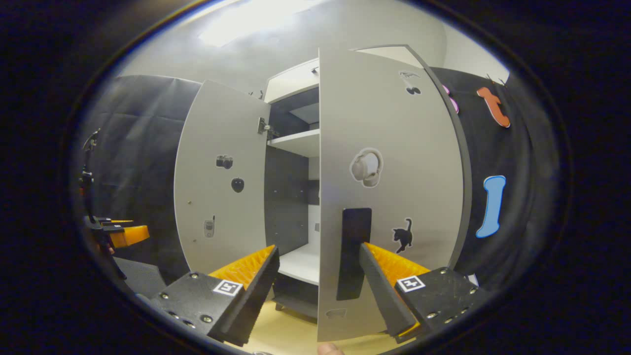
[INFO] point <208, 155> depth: 296 millimetres
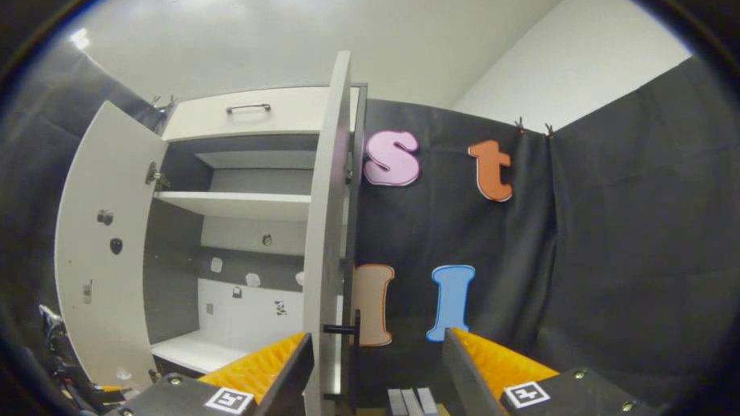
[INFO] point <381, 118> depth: 921 millimetres
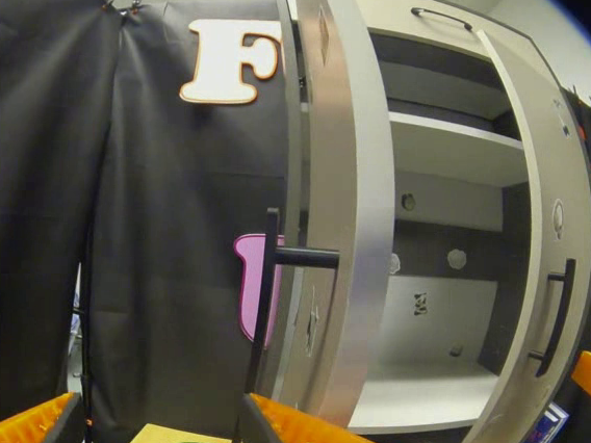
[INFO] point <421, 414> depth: 393 millimetres
